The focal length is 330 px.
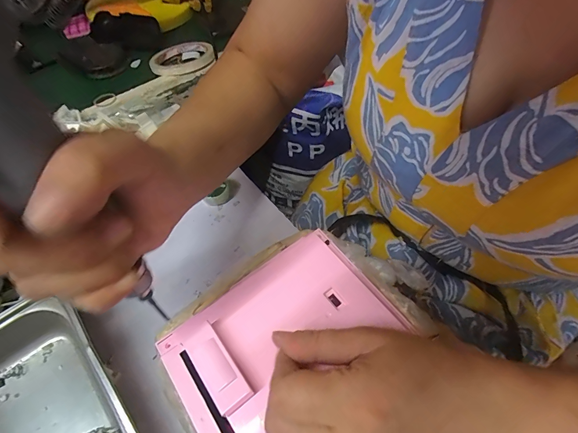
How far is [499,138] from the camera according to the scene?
0.611 feet

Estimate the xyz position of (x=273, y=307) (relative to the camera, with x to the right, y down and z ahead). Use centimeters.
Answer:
(-1.2, 6.9, 24.7)

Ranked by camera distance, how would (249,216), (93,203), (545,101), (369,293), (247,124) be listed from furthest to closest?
(249,216) > (247,124) > (369,293) > (545,101) > (93,203)

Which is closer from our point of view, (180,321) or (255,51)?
(180,321)

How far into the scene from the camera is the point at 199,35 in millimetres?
610

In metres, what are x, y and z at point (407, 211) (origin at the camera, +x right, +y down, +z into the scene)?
(0.117, -0.004, 0.324)

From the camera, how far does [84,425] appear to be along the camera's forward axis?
243 mm

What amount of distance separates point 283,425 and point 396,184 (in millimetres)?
184

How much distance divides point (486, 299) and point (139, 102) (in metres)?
0.494

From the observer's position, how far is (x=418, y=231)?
318 mm

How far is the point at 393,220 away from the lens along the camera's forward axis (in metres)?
0.337

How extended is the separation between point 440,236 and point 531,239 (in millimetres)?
97

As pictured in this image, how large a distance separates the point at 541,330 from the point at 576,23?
0.296 m

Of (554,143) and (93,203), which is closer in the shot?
(93,203)

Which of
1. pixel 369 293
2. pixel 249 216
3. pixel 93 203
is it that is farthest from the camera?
pixel 249 216

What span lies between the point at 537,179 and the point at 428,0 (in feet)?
0.388

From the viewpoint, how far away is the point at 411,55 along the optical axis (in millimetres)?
203

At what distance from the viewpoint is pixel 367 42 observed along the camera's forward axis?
0.233 metres

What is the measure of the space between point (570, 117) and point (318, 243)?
0.584 ft

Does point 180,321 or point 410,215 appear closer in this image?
point 180,321

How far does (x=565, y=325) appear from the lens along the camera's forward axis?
1.134 feet

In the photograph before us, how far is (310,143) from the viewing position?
770mm

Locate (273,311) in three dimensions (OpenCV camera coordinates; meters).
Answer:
(-0.012, 0.072, 0.245)
